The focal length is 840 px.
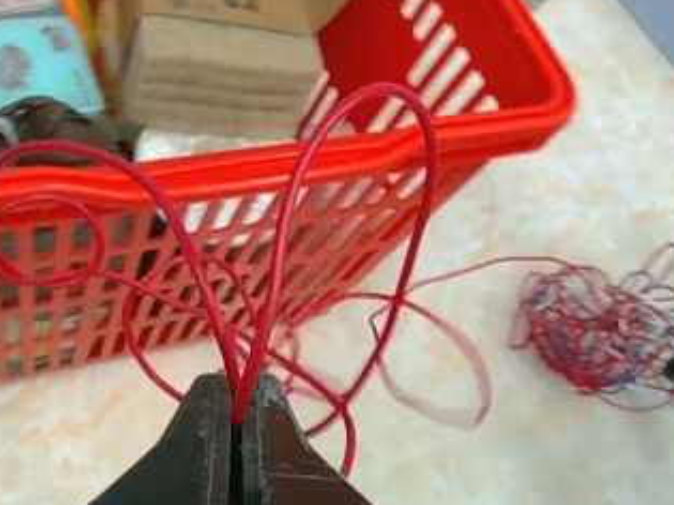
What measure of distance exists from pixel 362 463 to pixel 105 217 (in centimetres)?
26.8

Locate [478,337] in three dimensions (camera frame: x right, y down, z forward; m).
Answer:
(0.097, 0.059, 0.595)

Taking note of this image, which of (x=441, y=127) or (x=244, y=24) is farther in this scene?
(x=244, y=24)

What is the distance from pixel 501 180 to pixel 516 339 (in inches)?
5.59

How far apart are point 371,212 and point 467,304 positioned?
0.215 metres

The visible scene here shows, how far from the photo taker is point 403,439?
0.533m

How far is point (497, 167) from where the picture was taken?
690mm

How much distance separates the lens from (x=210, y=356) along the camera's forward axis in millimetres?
519

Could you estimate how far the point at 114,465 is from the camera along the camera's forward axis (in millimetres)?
462

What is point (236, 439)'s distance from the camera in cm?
11.2

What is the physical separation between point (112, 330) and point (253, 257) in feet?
0.287

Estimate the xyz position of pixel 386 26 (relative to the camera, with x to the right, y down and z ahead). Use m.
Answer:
(0.026, -0.122, 0.464)

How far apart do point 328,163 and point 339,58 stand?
7.84 inches

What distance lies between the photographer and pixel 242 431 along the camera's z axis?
0.114m

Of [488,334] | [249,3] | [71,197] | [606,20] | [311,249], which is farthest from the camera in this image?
[606,20]

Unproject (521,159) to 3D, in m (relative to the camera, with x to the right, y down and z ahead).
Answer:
(0.147, -0.075, 0.704)

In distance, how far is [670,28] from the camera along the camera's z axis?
2.964ft

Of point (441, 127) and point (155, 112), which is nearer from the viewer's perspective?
point (441, 127)

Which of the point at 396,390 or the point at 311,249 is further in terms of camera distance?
the point at 396,390

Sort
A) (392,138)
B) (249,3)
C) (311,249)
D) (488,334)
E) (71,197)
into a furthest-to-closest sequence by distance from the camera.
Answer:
(488,334) > (249,3) > (311,249) > (392,138) > (71,197)

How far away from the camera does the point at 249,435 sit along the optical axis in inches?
4.35

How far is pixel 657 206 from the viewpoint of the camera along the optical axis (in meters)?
0.727

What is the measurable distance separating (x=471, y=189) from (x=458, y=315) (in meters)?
0.118
